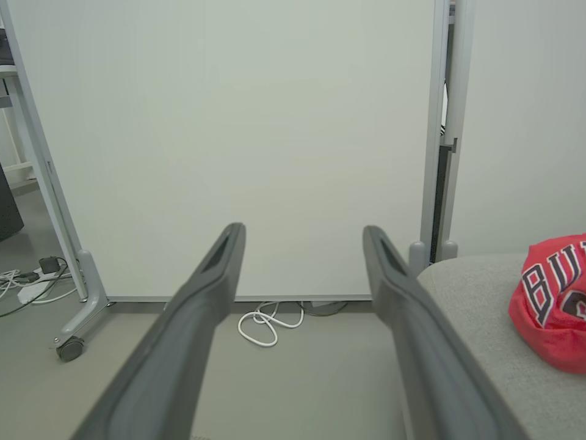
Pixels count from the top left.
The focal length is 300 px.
Camera-to-spot at pixel column 160, row 217 range (centimetres)? 83.5 cm.
Now find how far the spot at pixel column 11, row 173 is from the spot at pixel column 160, row 217. [centimetres] 276.1 cm.
Which one is less deep in the scene, the spot at pixel column 564, row 71 or the spot at pixel column 21, row 190? The spot at pixel column 564, row 71.
What's the difference between how far the spot at pixel column 52, row 92 is and how far the spot at pixel column 336, row 16 is from the camera (centimetres)? 13.7 cm.
Estimate the camera's range to the spot at pixel column 11, row 173. [centimetres] 259.5 cm.
Give me the range from the camera to the spot at pixel column 549, row 373. [centimetres] 25.6 cm.
Estimate how far the spot at pixel column 549, row 373 lies from the spot at pixel column 52, row 92 in the physical scene. [centimetres] 106.8 cm.
